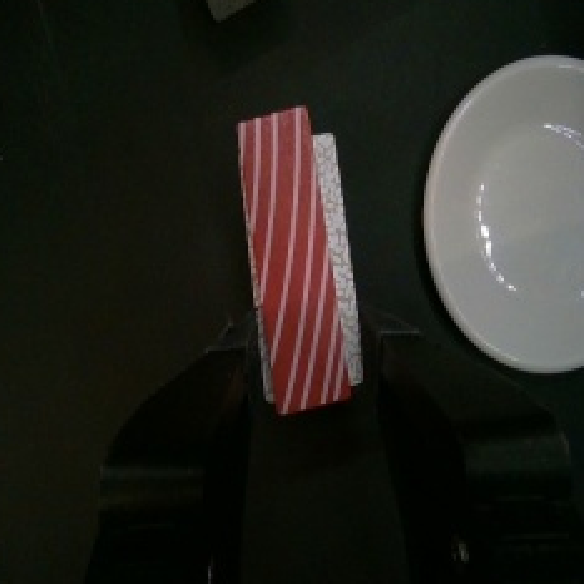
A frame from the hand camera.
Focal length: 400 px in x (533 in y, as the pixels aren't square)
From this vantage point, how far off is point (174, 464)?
around 0.071 meters
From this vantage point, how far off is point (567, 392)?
around 0.171 meters
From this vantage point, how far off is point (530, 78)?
around 0.166 meters
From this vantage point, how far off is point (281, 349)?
around 0.134 meters
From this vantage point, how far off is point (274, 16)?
around 0.186 meters
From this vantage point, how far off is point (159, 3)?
around 0.191 meters
